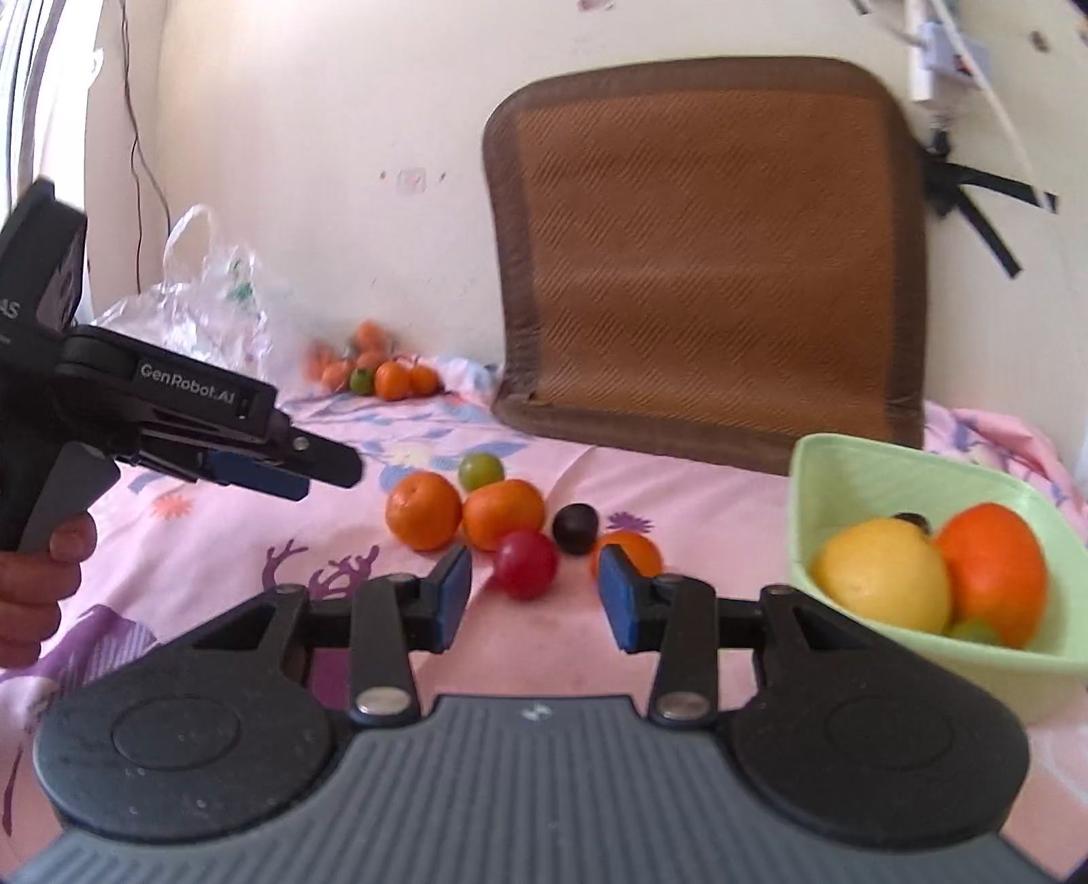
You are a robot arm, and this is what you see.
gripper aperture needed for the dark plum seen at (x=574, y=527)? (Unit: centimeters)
2.3 cm
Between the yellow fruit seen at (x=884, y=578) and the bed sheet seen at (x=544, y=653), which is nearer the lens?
the yellow fruit
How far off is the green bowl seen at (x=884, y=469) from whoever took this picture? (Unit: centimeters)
23.5 cm
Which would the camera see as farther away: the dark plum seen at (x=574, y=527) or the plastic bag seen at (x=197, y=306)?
the plastic bag
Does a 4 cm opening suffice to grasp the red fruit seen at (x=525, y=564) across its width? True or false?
true
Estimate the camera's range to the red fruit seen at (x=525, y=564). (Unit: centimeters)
20.6 cm
